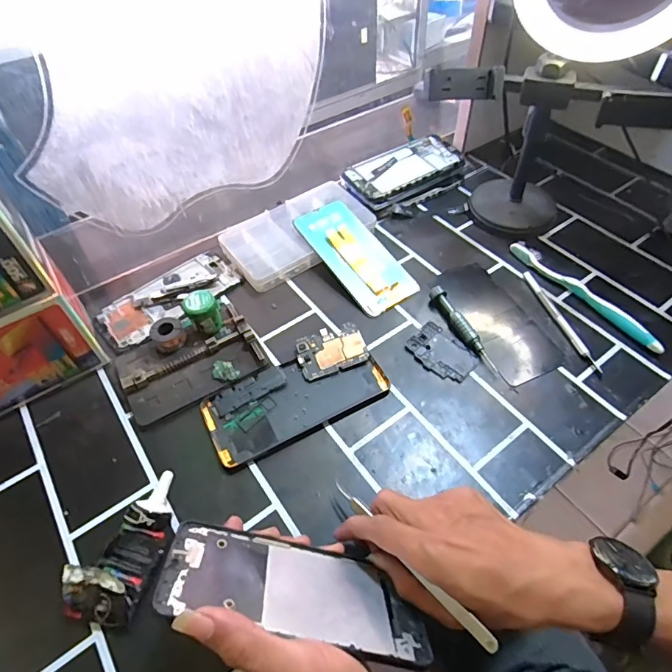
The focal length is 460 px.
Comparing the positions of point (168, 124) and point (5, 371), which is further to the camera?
point (168, 124)

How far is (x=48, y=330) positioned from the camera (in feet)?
1.341

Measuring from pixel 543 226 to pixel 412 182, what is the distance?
169mm

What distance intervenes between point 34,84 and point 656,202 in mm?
663

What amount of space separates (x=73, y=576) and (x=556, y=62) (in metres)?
0.586

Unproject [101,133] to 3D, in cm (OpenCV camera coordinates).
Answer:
(-21.6, -18.8, 43.0)

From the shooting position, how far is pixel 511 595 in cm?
27.7

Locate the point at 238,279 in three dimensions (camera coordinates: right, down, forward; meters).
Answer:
(-0.110, -0.065, 0.526)

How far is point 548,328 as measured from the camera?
0.473m

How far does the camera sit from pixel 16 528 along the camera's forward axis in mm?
371

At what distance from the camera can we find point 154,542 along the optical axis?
0.350 meters

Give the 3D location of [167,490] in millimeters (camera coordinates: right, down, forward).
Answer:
(-130, 119, 367)

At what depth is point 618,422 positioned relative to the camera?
1.321ft

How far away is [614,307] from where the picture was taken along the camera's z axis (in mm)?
462

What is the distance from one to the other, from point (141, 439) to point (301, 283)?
22.6 cm

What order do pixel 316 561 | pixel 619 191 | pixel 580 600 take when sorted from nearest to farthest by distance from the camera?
pixel 580 600 → pixel 316 561 → pixel 619 191

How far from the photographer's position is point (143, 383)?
1.437ft

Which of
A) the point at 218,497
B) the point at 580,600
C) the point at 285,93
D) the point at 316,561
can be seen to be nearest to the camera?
the point at 580,600

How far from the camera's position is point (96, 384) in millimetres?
453

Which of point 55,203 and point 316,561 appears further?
point 55,203

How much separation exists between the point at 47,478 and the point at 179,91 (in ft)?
1.210

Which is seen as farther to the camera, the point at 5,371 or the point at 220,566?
the point at 5,371

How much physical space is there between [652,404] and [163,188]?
1286 mm
